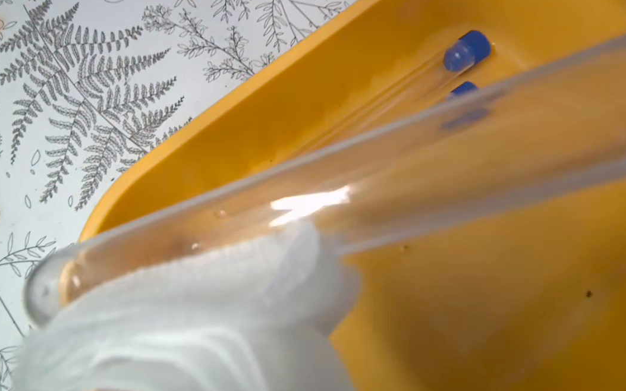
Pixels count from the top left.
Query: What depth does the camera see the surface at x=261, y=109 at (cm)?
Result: 15.5
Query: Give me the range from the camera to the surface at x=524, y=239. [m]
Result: 0.205
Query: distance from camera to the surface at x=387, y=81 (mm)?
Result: 209
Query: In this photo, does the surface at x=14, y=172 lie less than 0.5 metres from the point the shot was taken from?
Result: Yes.
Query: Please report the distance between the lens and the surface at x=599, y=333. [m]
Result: 0.195
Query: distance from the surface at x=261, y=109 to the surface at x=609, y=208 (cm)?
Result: 17.1
